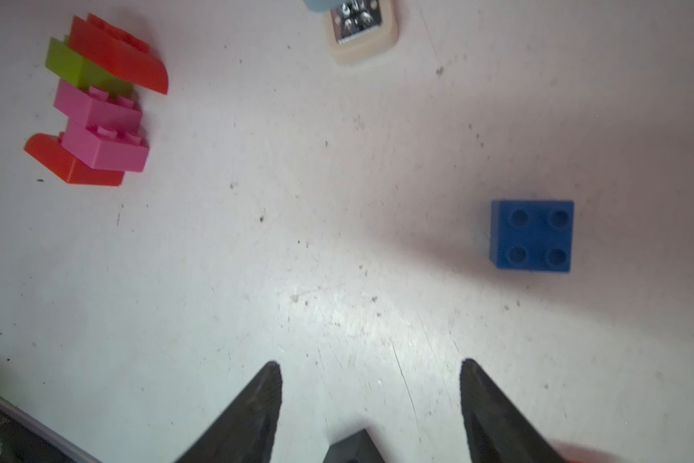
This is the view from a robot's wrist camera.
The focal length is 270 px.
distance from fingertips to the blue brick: 3.6 in
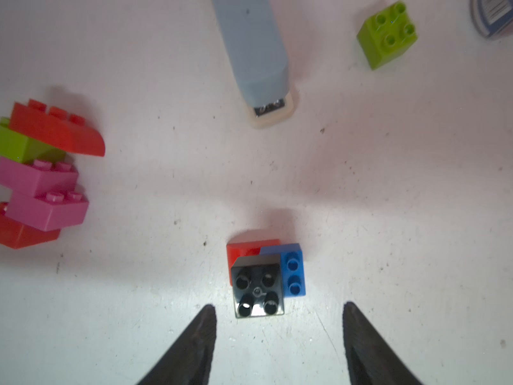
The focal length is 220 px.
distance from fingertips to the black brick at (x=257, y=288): 1.9 in
